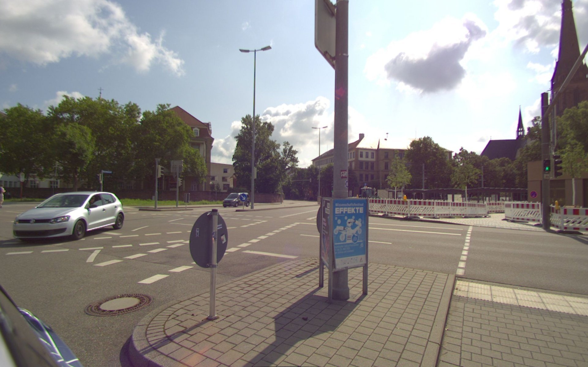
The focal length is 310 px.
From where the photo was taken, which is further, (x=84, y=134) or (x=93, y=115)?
(x=93, y=115)

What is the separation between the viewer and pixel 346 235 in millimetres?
10563

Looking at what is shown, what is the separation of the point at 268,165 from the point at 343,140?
71304mm

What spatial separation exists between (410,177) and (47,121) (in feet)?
201

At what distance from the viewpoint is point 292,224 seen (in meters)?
13.9

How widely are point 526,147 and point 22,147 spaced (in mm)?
99147

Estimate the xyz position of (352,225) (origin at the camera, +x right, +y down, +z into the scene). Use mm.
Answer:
(2828, 1864, 13599)

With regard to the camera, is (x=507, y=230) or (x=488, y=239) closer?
(x=488, y=239)

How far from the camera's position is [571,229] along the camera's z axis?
41.9 feet

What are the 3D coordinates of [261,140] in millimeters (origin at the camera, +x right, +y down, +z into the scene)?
(-7174, -10536, 78016)

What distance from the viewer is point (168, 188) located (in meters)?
73.4

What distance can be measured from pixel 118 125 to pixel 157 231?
5413 cm

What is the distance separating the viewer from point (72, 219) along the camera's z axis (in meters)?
9.37

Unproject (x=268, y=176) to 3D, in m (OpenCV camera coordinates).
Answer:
(-5.05, -1.29, 74.62)

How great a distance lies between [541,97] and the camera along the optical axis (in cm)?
1430

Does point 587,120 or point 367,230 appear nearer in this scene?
point 367,230

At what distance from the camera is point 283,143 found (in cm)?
7880

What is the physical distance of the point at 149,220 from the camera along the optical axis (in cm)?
1512

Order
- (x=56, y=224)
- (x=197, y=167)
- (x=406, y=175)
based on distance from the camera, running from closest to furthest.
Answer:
(x=56, y=224)
(x=406, y=175)
(x=197, y=167)

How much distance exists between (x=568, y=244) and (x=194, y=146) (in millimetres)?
74730

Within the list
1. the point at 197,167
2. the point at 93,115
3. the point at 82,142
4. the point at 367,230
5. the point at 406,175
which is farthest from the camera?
the point at 197,167

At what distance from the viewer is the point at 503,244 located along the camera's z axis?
8686 mm

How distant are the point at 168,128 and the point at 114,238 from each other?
183ft
